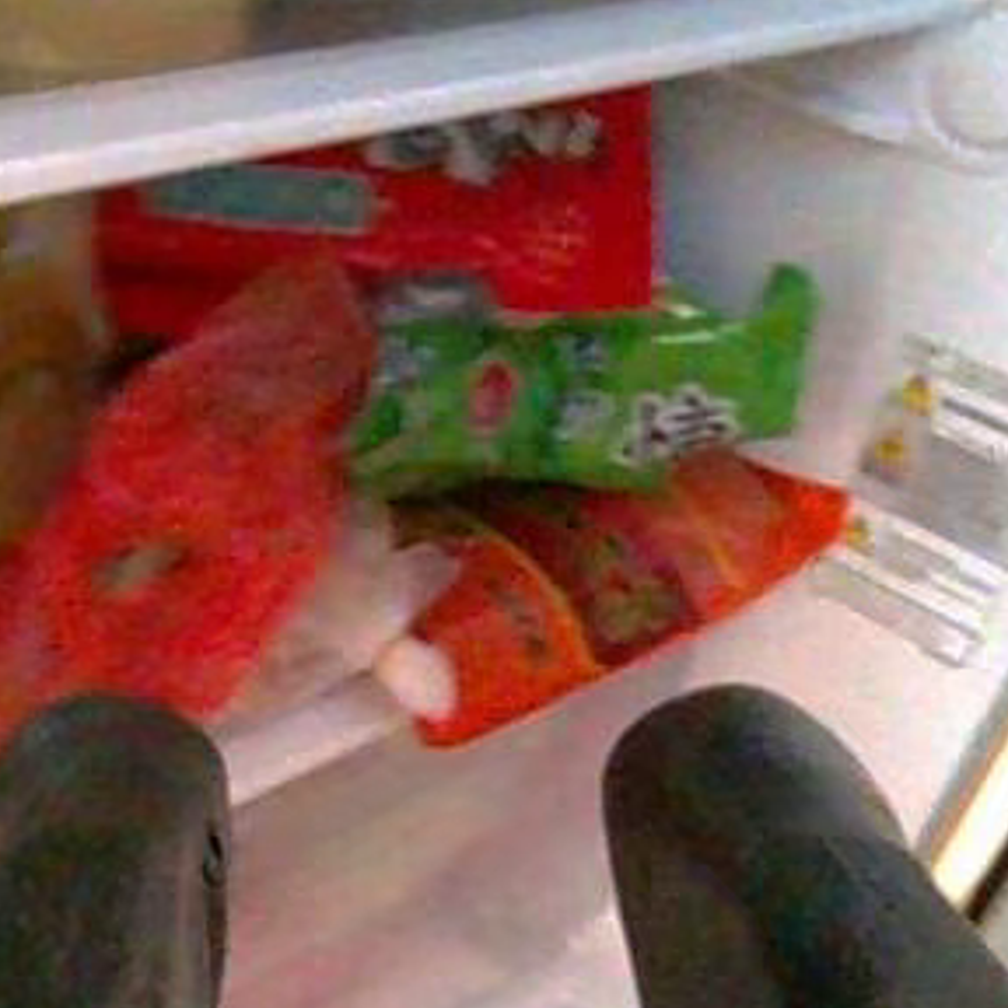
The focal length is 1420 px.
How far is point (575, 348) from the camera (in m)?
0.40
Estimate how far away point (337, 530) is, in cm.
36.9
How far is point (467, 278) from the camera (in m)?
0.39
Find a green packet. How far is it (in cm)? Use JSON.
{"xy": [593, 383], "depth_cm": 39.8}
